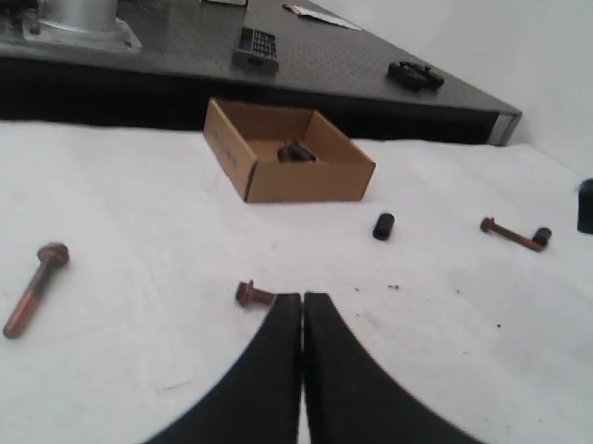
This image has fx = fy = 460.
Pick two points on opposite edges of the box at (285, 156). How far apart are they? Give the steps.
Physical span ≈ 18.9 cm
Opposite edges: (211, 148), (374, 167)
Span in the image = √((374 − 211)² + (167 − 148)²) = 164 px
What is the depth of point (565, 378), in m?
0.369
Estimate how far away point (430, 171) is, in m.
0.684
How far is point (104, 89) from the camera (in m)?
0.553
